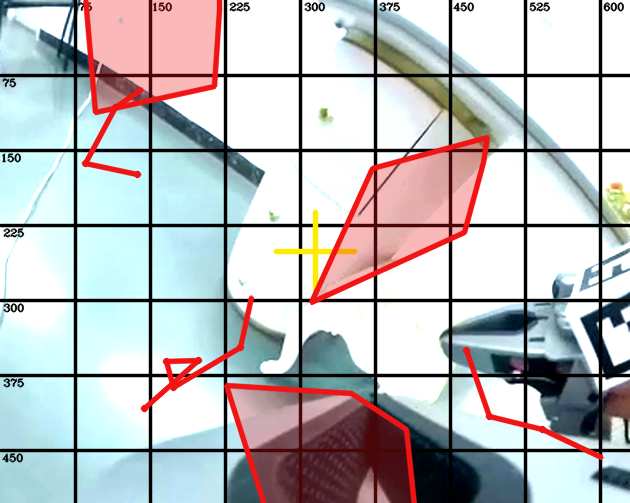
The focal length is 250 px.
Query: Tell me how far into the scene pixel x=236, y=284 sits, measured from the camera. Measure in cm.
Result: 72.4
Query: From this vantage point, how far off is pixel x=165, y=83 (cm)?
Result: 114.5
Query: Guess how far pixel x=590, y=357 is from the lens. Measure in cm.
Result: 8.5
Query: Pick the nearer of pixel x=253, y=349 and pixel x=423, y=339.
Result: pixel x=423, y=339
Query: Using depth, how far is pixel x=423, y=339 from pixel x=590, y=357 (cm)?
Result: 36.5
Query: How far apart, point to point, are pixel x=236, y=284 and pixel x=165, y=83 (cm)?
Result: 120.2
